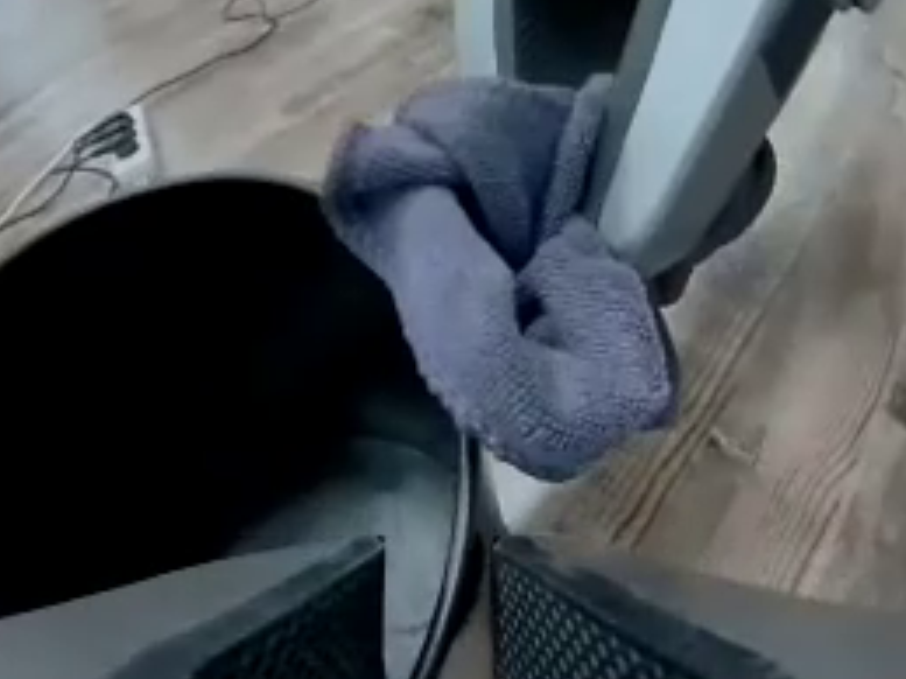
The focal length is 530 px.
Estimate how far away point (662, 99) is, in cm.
9.4
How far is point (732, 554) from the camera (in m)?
0.287
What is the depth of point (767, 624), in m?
0.062
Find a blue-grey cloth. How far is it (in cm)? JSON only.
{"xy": [543, 341], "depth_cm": 9.2}
